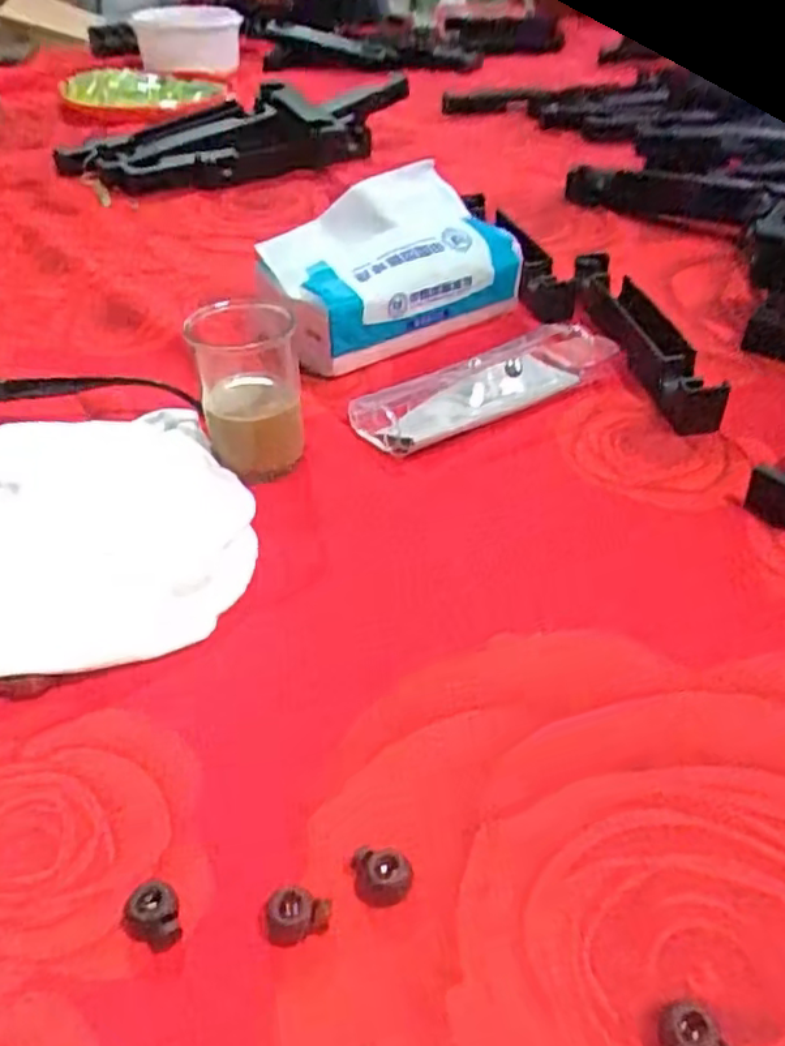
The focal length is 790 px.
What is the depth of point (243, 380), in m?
0.377
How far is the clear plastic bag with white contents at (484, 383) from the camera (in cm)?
45.5
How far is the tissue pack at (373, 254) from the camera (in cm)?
51.2
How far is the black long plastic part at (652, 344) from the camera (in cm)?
48.4
